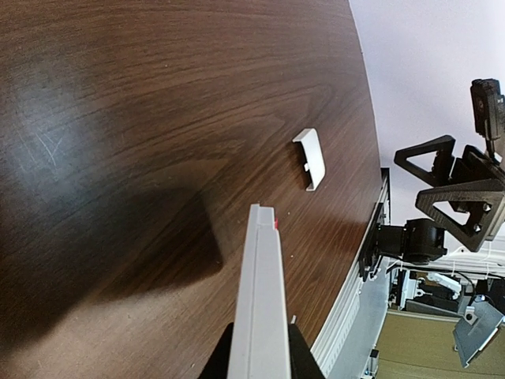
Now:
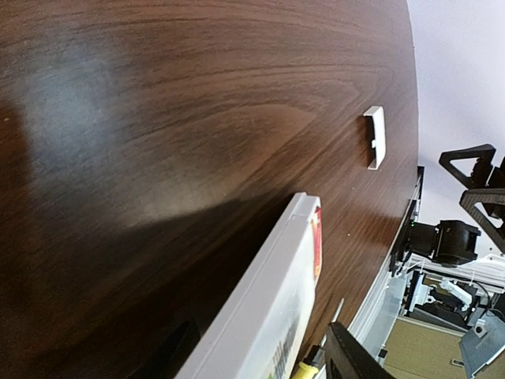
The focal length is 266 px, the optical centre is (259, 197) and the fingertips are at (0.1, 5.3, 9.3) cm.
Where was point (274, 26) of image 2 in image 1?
[171, 91]
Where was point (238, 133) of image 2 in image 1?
[145, 197]
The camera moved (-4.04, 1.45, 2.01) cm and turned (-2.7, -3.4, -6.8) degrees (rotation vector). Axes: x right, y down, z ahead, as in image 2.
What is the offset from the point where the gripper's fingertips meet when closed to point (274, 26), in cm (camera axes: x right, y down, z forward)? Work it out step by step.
In image 1: (171, 91)
Lens distortion: too large to triangulate
Estimated depth ≈ 11.2 cm
Right of the camera ≈ 0.8 cm
Down from the camera ≈ -8.4 cm
Offset = (right, down, depth) - fingertips = (0.8, -8.4, 11.2) - (0.1, 5.3, 9.3) = (0.7, -13.7, 1.9) cm
Between the fingers? no
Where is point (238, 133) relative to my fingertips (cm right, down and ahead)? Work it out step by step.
In image 1: (145, 197)
Lens distortion: too large to triangulate
Estimated depth ≈ 10.8 cm
Right of the camera = (x - centre x) · depth / focal length = (238 - 259) · 10.8 / 266 = -0.9 cm
Down from the camera = (y - centre y) · depth / focal length = (133 - 197) · 10.8 / 266 = -2.6 cm
Offset = (right, down, depth) - fingertips = (-0.9, -2.6, 10.8) - (0.1, 5.3, 9.3) = (-1.0, -7.9, 1.5) cm
Between the fingers? no
